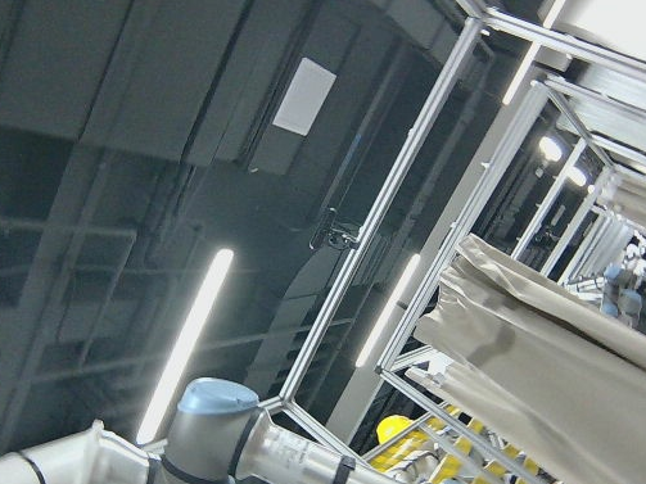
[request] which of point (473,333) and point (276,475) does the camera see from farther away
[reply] Point (473,333).
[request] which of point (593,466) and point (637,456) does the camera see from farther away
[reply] Point (593,466).
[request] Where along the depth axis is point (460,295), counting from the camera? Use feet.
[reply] 6.8 feet.
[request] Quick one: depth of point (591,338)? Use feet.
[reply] 6.2 feet.
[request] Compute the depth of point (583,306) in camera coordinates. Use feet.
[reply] 6.0 feet.
